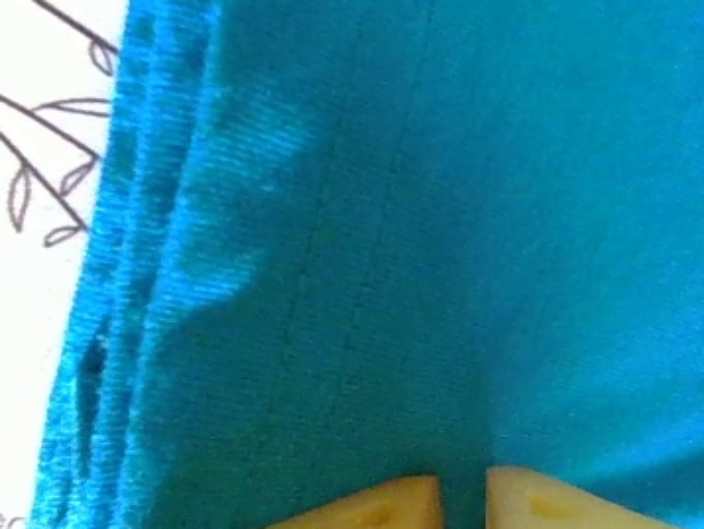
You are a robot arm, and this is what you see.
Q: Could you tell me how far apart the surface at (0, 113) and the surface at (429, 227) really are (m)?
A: 0.042 m
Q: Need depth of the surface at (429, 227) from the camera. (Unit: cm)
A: 8.2 cm
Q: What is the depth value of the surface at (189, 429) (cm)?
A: 8.1 cm
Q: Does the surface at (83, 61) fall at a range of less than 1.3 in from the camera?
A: No
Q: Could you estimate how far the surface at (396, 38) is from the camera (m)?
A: 0.075 m
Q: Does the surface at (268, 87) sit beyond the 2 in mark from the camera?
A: Yes
